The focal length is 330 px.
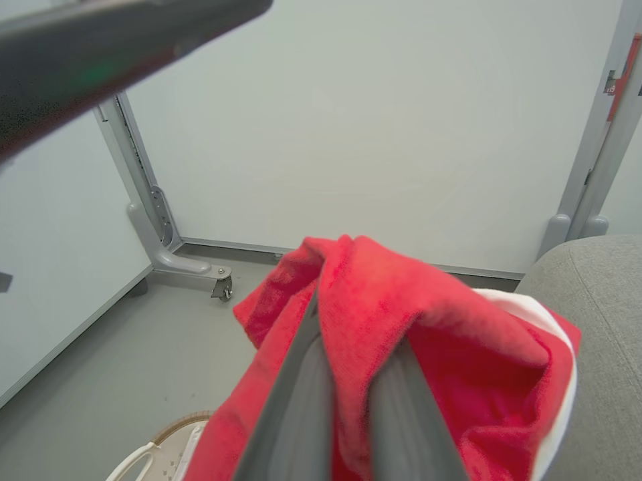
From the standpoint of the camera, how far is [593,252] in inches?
14.78

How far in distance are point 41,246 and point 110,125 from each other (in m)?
0.309

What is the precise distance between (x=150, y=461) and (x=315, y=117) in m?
0.677

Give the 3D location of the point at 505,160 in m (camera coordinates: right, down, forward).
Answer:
(0.377, -0.164, 0.654)

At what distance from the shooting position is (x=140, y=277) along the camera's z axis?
88.5 centimetres

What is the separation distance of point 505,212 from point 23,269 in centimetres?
97.6

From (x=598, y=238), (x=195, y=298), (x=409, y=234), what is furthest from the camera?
(x=195, y=298)

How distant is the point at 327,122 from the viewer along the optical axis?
729mm

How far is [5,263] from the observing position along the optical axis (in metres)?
0.587

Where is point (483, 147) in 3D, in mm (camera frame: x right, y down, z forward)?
(330, -190, 655)

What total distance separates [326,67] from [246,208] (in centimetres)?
41.5

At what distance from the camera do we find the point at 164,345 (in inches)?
30.70

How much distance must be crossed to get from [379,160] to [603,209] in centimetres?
48.0

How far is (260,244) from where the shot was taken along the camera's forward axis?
3.187ft

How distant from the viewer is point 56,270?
0.676 meters

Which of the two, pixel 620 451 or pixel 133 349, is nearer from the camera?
pixel 620 451

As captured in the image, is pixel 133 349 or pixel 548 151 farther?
pixel 133 349

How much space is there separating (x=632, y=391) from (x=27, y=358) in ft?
3.023

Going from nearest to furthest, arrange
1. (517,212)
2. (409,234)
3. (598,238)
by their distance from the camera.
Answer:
(598,238) → (517,212) → (409,234)

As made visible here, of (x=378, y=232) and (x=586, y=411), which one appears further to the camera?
(x=378, y=232)

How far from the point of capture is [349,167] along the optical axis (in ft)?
2.509

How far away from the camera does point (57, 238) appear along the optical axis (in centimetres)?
67.6

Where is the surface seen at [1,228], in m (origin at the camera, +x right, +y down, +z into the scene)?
(-0.561, -0.022, 0.580)
